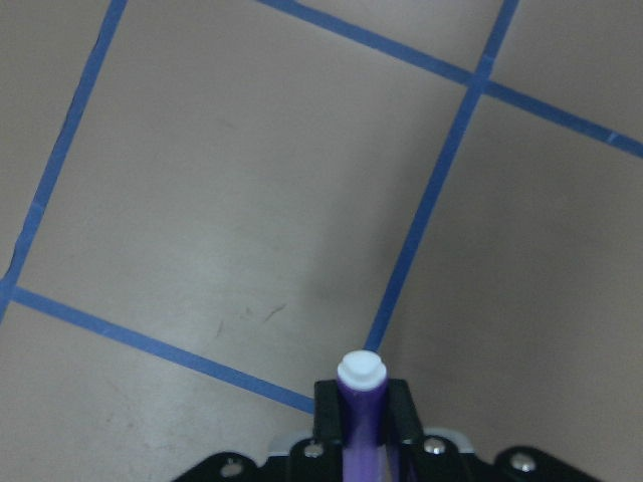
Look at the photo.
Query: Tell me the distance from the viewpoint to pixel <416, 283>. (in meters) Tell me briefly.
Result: From the lens, pixel <416, 283> is about 0.314 meters away.
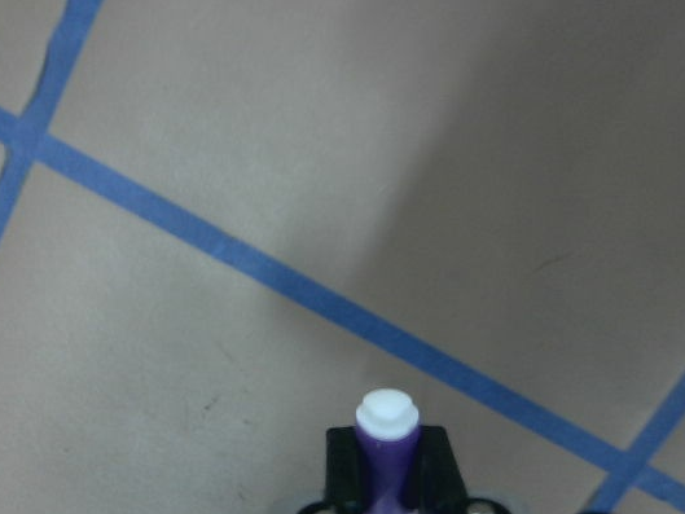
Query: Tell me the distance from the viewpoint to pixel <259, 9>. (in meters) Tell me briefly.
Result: From the lens, pixel <259, 9> is about 0.216 meters away.
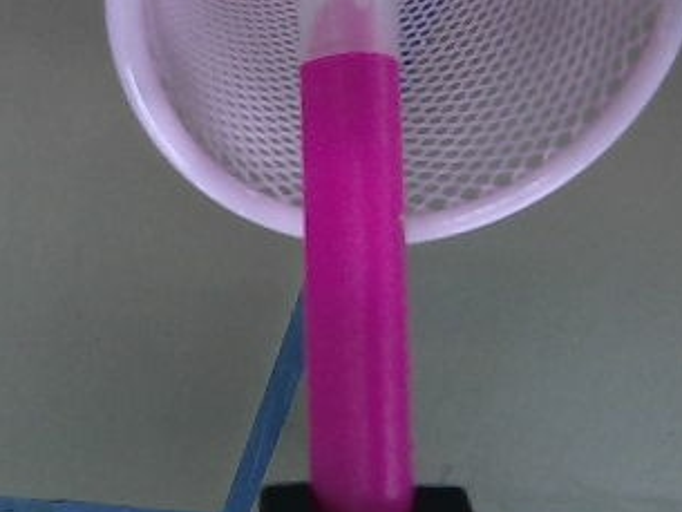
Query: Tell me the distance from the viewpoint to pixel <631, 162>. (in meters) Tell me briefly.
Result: From the lens, pixel <631, 162> is about 0.304 meters away.
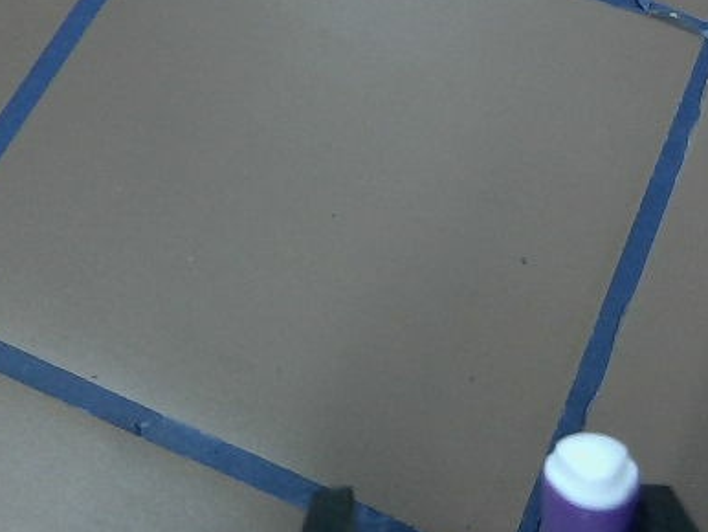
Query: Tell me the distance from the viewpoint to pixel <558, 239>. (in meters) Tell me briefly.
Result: From the lens, pixel <558, 239> is about 0.327 meters away.
